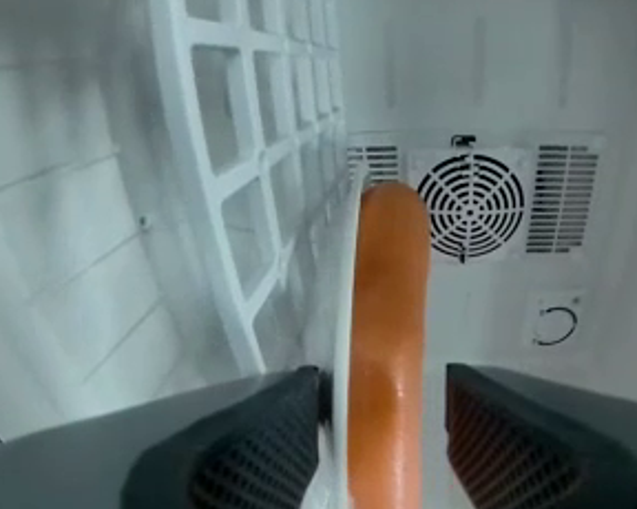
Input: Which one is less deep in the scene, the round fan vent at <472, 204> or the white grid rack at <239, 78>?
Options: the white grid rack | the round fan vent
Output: the white grid rack
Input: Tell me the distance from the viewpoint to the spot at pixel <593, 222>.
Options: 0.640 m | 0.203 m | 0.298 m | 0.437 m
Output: 0.203 m
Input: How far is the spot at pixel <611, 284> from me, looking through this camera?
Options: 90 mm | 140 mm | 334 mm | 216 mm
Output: 216 mm
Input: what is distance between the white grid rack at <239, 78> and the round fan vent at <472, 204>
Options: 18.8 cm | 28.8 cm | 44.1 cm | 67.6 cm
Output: 18.8 cm
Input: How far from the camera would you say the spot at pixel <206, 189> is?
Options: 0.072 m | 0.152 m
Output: 0.072 m
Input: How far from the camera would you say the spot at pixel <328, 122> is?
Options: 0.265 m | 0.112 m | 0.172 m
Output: 0.172 m
